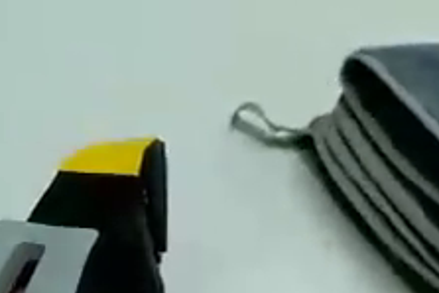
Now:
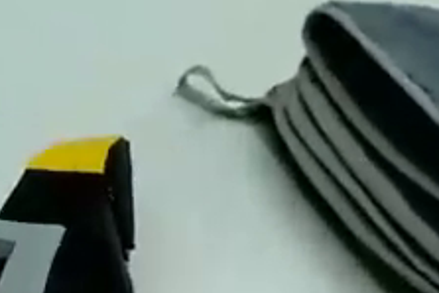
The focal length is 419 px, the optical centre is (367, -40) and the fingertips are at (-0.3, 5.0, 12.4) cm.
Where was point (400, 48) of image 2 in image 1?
[423, 88]
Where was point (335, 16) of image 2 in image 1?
[367, 63]
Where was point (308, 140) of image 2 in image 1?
[346, 166]
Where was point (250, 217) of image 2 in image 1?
[292, 234]
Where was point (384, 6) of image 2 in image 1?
[412, 48]
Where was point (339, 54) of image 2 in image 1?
[371, 95]
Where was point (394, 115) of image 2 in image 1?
[417, 146]
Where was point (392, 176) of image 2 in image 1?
[418, 197]
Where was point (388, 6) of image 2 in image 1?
[415, 48]
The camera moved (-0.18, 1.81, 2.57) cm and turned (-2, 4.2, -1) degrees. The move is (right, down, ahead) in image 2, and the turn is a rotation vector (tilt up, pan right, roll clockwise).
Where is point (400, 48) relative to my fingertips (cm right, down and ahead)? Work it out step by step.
In image 1: (423, 88)
Lens distortion: too large to triangulate
Depth: about 17.5 cm
Right of the camera = (x - centre x) * depth / focal length = (400 - 367) * 17.5 / 419 = 1.4 cm
Down from the camera = (y - centre y) * depth / focal length = (48 - (-40)) * 17.5 / 419 = 3.7 cm
From the fingertips = (right, down, depth) - fingertips = (1.4, 3.7, 17.5) - (-0.3, 5.0, 12.4) = (1.7, -1.3, 5.1) cm
Between the fingers? no
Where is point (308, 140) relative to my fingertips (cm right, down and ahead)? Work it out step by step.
In image 1: (346, 166)
Lens distortion: too large to triangulate
Depth: about 16.3 cm
Right of the camera: about -2.5 cm
Down from the camera: about 7.6 cm
From the fingertips = (right, down, depth) - fingertips = (-2.5, 7.6, 16.3) - (-0.3, 5.0, 12.4) = (-2.2, 2.6, 3.9) cm
Between the fingers? no
